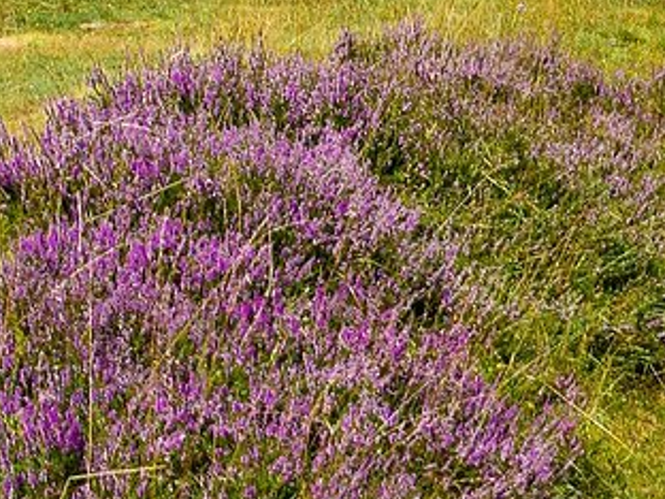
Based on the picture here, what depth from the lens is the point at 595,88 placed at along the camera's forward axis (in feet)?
33.2

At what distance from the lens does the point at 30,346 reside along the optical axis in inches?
224

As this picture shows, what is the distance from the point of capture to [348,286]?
6.66 m

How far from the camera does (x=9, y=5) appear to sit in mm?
16577

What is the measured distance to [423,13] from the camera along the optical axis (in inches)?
504

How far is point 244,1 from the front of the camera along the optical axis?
16223mm

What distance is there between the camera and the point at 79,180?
752 cm

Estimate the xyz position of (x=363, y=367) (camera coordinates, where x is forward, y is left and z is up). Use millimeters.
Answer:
(5776, -108, -344)

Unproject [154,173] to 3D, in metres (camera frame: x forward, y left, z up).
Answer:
(7.37, 0.63, 0.29)

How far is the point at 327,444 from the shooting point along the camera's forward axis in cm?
531

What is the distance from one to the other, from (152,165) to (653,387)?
6.66 feet

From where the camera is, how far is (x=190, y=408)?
17.5ft

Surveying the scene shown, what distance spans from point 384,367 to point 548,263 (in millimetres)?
1797

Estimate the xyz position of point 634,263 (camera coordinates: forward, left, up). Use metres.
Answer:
(7.87, -1.24, -0.06)
